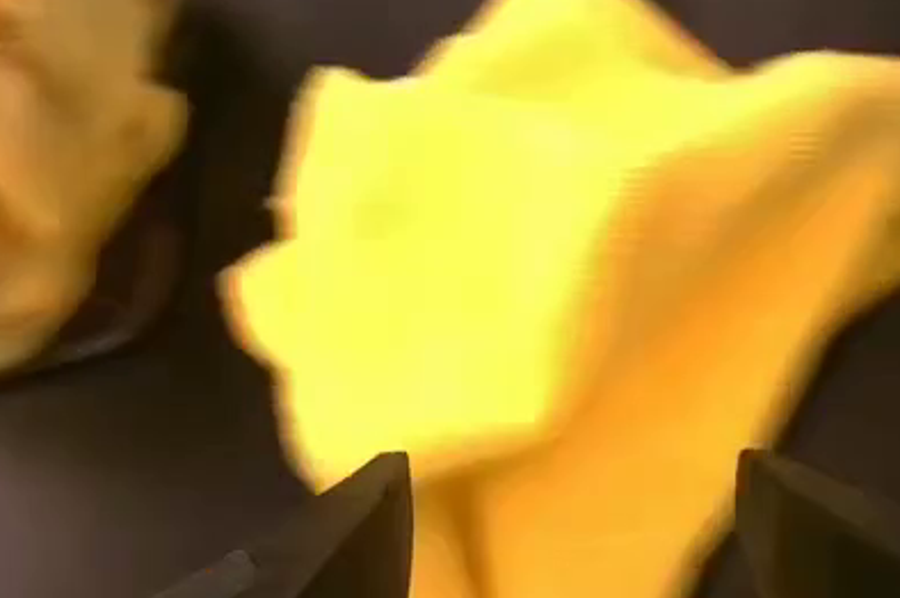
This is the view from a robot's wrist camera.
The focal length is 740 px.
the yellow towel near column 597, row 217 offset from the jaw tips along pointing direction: 49 millimetres
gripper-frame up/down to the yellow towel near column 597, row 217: up: 33 millimetres
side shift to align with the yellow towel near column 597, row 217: right: 8 millimetres
